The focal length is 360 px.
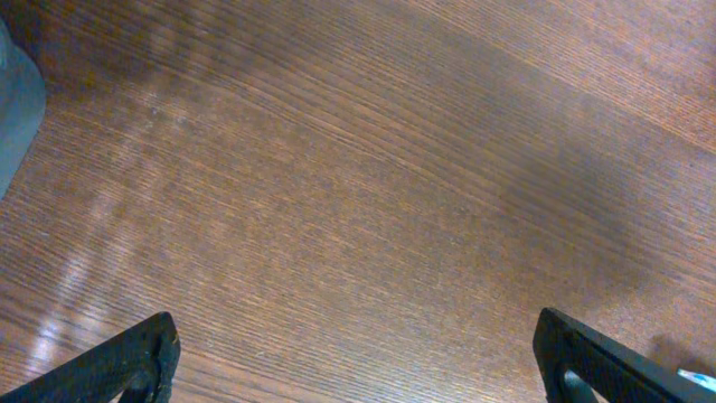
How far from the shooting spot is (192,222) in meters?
0.21

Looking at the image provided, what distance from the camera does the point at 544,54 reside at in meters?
0.25

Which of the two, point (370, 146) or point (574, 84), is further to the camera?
point (574, 84)

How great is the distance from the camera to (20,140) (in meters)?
0.19

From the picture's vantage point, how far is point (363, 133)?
227 mm

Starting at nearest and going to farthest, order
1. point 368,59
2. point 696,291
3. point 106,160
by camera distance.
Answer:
point 106,160, point 368,59, point 696,291

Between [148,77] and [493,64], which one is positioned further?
[493,64]

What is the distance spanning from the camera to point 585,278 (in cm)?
24.1

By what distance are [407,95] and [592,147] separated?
13.6 centimetres

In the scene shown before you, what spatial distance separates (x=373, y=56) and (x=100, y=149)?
170 millimetres

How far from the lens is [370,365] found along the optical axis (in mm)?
215

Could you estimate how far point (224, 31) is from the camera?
0.22m

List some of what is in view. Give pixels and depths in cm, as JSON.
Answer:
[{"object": "table", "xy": [368, 168], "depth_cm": 22.6}]

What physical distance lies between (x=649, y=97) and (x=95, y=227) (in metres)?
0.37

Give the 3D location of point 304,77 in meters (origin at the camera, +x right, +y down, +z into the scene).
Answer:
(-0.034, -0.077, 0.225)

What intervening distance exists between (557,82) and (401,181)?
0.443ft

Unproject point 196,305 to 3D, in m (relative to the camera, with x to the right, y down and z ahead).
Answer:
(-0.092, 0.058, 0.203)

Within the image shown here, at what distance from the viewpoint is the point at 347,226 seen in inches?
8.68
